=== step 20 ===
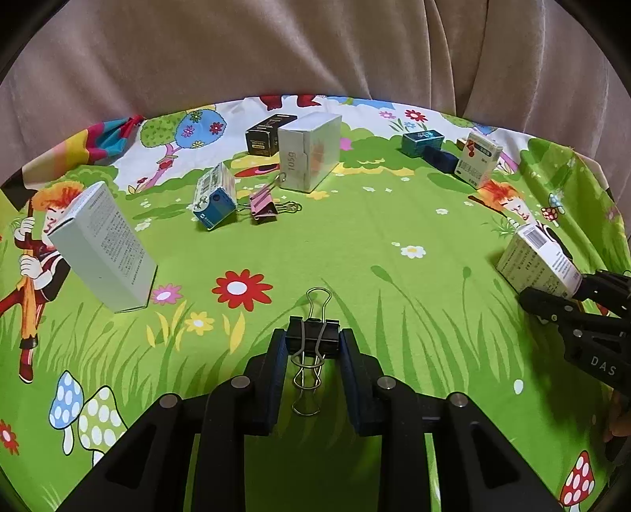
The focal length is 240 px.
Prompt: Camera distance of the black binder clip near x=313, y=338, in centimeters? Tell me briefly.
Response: 11 cm, roughly.

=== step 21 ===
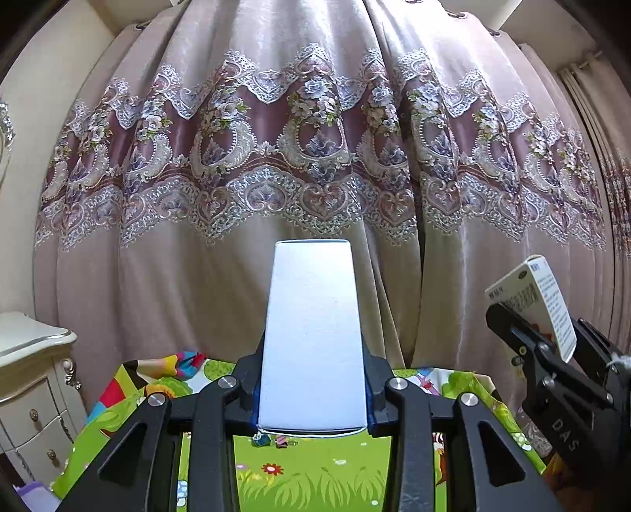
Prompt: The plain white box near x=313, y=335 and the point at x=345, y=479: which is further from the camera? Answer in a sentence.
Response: That's the point at x=345, y=479.

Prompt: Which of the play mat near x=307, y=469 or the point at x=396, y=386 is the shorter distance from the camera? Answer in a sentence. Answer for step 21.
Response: The point at x=396, y=386 is nearer the lens.

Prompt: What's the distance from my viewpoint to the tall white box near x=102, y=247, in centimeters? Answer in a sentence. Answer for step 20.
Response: The camera is 10 cm from the tall white box near x=102, y=247.

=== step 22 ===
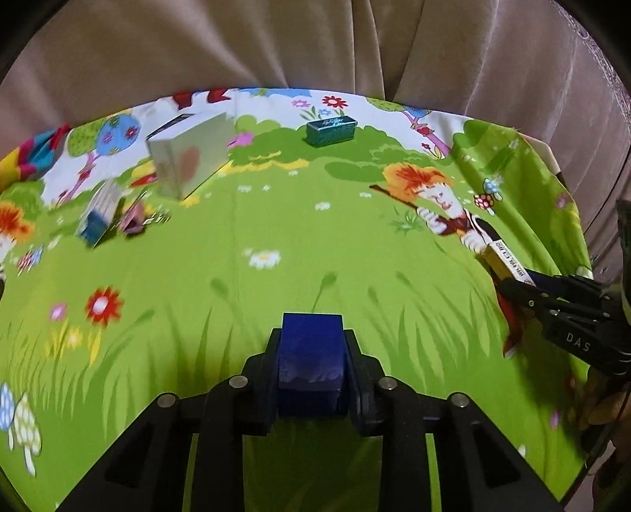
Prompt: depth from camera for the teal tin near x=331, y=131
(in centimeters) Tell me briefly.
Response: Roughly 30 cm from the viewpoint.

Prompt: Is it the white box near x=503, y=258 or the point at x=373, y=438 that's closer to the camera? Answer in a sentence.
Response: Pretty sure it's the point at x=373, y=438.

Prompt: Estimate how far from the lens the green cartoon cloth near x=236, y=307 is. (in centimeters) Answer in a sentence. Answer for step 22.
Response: I'd estimate 14 cm.

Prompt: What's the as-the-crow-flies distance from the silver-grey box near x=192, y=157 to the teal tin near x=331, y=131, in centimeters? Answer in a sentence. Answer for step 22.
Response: It's about 18 cm.

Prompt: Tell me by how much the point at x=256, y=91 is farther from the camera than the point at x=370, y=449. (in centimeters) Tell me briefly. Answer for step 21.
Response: Roughly 24 cm farther from the camera.

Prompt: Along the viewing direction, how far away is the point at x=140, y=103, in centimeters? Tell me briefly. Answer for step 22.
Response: Maybe 28 cm.

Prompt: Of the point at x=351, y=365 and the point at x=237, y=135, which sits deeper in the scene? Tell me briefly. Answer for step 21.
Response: Probably the point at x=237, y=135.

